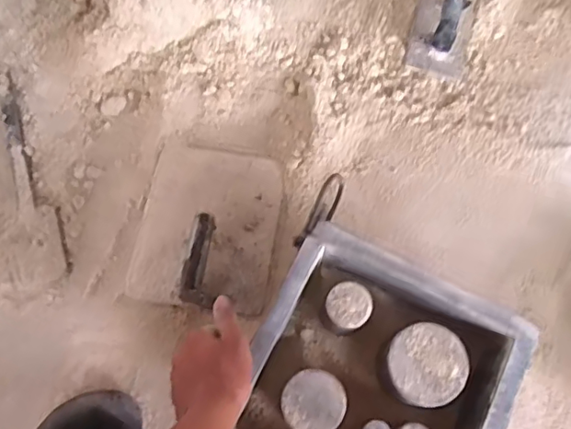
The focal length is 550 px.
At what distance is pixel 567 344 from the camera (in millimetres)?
644

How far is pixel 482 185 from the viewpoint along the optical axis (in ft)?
2.337

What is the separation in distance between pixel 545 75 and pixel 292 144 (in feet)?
1.255

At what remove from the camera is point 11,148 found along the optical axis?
2.319 ft

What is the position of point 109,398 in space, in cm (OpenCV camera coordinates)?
(-18.9, 19.7, 59.8)

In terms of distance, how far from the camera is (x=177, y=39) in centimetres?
73.7

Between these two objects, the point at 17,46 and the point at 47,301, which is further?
the point at 17,46

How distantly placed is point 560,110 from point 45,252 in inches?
27.46

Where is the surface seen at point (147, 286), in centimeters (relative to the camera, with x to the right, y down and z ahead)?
(-16.5, 8.6, 66.2)

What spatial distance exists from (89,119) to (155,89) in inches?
3.75

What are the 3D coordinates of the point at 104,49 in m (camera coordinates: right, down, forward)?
(-0.238, -0.217, 0.722)

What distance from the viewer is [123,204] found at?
698mm

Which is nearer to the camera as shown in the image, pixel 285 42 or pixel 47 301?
pixel 47 301

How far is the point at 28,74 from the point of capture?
747mm

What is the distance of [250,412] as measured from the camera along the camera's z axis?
0.571 metres

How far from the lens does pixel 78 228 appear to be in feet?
2.239

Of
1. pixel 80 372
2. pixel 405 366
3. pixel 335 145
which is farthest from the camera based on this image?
pixel 335 145

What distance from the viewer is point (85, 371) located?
629mm

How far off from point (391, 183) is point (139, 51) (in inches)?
14.95

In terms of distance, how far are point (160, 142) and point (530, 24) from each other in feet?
1.863

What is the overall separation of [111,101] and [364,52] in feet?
1.159

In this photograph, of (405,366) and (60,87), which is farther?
(60,87)

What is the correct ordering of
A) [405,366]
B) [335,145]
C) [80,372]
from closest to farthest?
[405,366] < [80,372] < [335,145]
